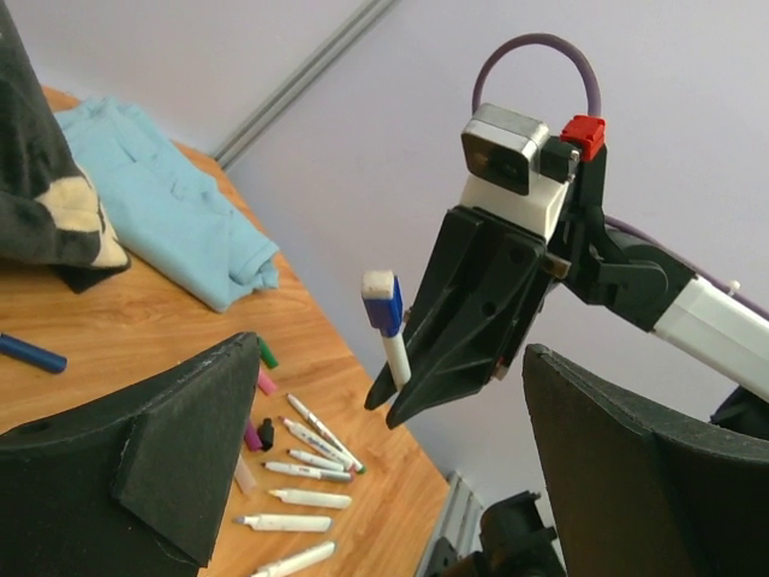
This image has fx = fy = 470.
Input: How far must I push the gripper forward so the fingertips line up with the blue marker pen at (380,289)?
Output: The forward offset of the blue marker pen at (380,289) from the gripper's fingertips along the tool axis is 1.2in.
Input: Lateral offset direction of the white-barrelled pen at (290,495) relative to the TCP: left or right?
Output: The side of the gripper that the white-barrelled pen at (290,495) is on is the left.
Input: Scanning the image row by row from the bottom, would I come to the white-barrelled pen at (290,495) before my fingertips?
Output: Yes.
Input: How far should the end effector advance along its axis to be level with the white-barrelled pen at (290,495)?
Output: The along-axis distance from the fingertips to the white-barrelled pen at (290,495) works out to 1.8in.
